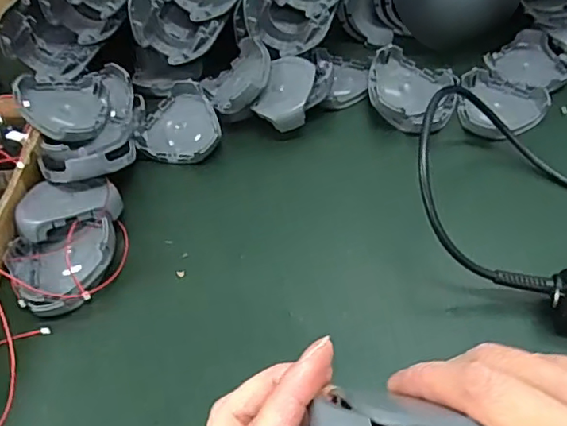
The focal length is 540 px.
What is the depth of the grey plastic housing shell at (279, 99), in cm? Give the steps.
Edge pixels: (307, 59), (275, 128)
True size: about 7.3 cm
Size in the image = sqrt((307 - 275)^2 + (128 - 59)^2) = 76 px
Distance from the camera = focal length * true size / size in the image = 540 * 7.3 / 76 = 51.9 cm
